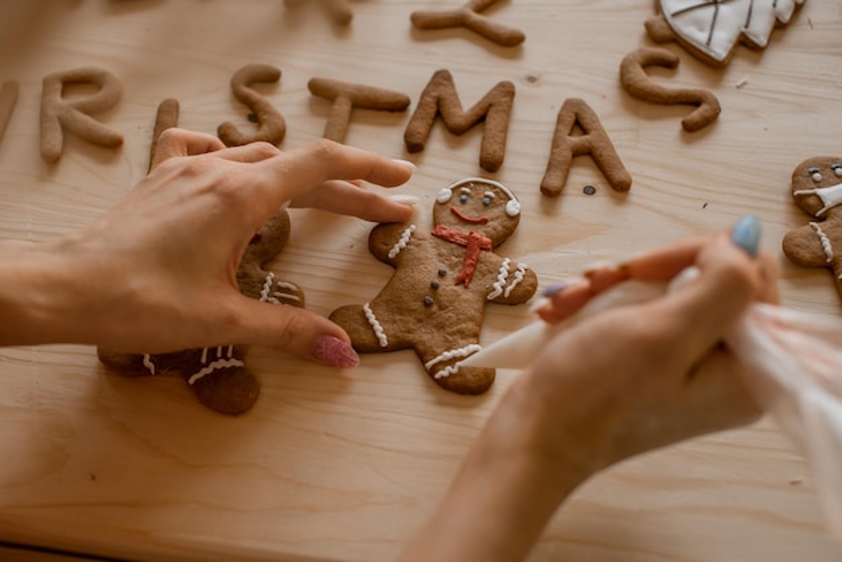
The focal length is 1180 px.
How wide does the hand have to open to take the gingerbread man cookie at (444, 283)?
3.2 inches

